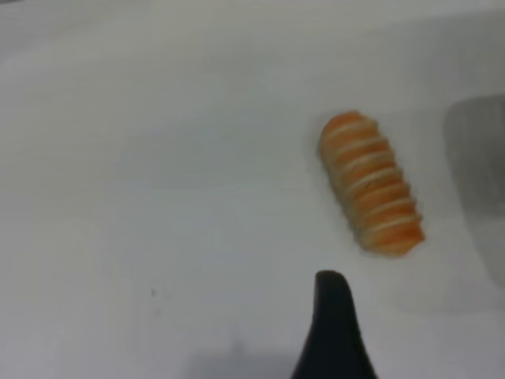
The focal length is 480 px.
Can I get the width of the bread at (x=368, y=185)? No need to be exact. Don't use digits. Six centimetres.
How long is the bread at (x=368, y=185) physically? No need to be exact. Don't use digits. Fifteen centimetres.
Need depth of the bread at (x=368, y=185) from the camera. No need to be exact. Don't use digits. Forty-four centimetres.
